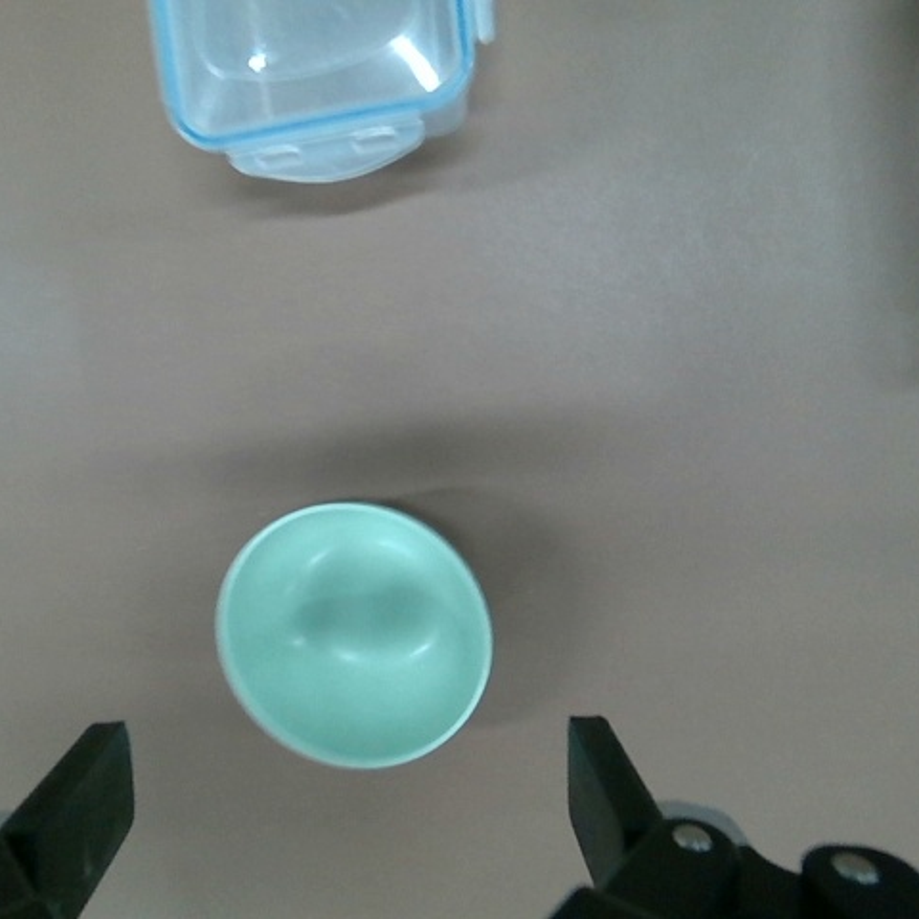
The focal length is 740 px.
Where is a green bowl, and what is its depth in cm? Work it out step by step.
Position in the image: (353, 630)
Edge pixels: (217, 635), (491, 635)
Span in pixels = 491 - 217 = 274 px
Physical span ~ 13.6 cm
Depth = focal length * physical span / span in pixels = 740 * 13.6 / 274 = 36.7 cm
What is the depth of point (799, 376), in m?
0.35
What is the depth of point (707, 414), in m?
0.36
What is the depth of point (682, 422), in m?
0.36
